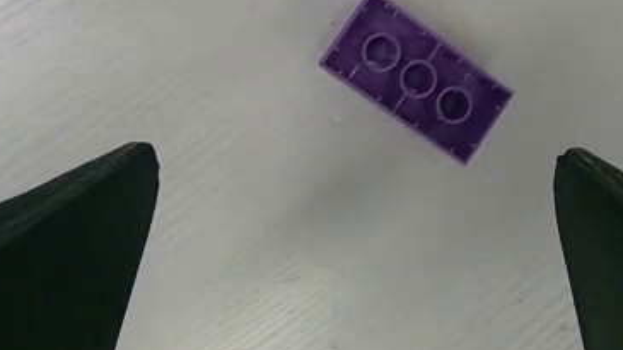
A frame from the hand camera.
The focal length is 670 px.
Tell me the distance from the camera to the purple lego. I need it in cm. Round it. 23
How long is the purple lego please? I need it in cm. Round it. 6
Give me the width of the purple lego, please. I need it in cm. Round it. 3
